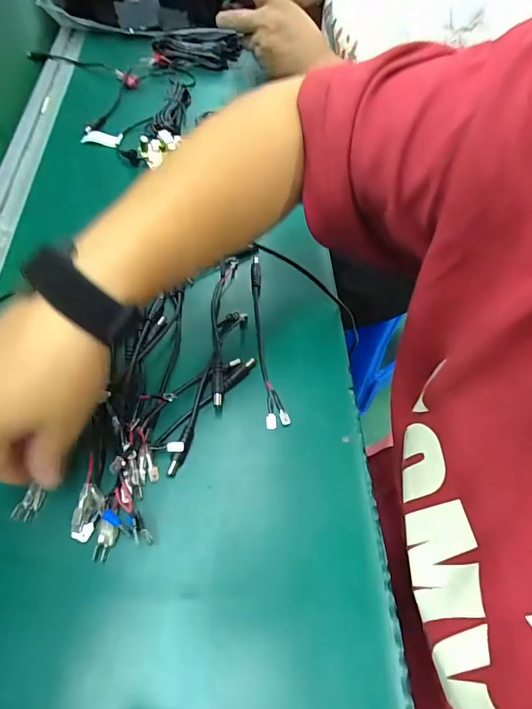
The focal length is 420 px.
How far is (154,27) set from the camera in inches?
24.42

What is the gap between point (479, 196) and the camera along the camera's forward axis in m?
0.20

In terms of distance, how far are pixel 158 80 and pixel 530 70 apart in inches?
19.93

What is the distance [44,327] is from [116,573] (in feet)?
0.51

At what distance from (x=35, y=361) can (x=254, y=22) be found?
48.0 cm

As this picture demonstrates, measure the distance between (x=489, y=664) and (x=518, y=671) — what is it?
0.01m

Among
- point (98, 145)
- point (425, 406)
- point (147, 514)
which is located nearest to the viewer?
point (425, 406)

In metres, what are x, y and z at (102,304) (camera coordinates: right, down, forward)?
(-0.078, -0.024, 0.203)

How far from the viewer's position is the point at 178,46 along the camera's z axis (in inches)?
22.60

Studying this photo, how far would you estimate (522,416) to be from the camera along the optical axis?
0.20 metres

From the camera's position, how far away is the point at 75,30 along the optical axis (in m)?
0.62

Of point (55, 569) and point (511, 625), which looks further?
point (55, 569)

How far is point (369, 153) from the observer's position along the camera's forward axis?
0.738 ft

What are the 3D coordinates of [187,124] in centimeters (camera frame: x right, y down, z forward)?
(-9.6, -28.2, 52.0)

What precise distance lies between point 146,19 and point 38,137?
0.28m

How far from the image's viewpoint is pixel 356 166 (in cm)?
23.5

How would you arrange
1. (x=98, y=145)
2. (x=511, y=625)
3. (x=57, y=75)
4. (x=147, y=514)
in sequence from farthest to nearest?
1. (x=57, y=75)
2. (x=98, y=145)
3. (x=147, y=514)
4. (x=511, y=625)

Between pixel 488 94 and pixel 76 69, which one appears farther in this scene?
pixel 76 69

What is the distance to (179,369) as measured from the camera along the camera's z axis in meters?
0.36

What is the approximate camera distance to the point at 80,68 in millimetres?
563

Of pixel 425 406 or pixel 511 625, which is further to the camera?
pixel 425 406

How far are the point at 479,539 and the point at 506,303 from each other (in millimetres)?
117

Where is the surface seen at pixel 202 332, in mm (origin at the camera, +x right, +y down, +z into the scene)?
(-55, -19, 367)
